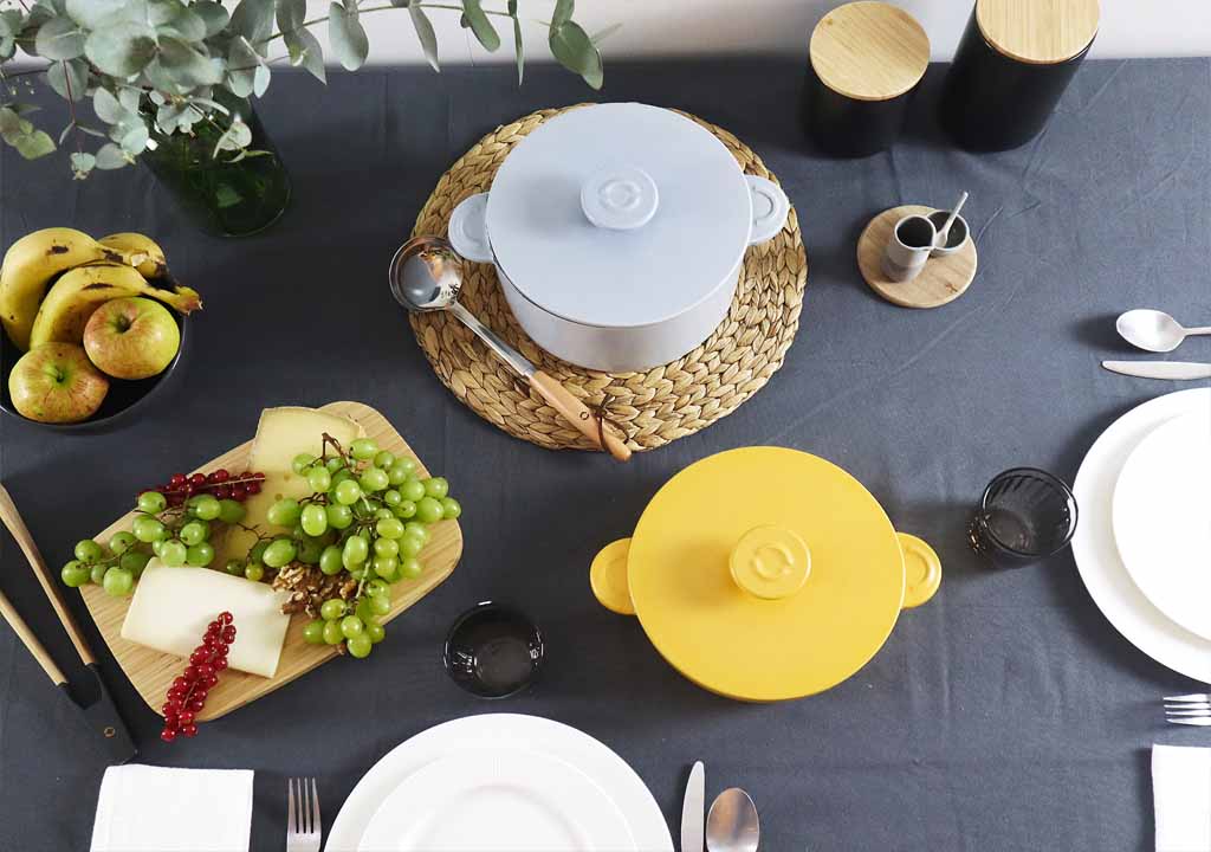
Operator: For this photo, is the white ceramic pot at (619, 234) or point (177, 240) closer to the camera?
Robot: The white ceramic pot at (619, 234) is closest.
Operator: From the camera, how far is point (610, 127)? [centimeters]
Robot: It's about 128.6 centimeters away.
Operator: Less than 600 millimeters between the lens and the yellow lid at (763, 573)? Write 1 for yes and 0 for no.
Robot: 0
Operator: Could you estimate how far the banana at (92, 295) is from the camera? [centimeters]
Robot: It's 132.7 centimeters away.
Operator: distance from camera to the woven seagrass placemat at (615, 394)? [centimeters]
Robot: Estimated at 136.7 centimeters.
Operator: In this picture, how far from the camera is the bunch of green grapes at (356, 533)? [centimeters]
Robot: Around 128.6 centimeters.
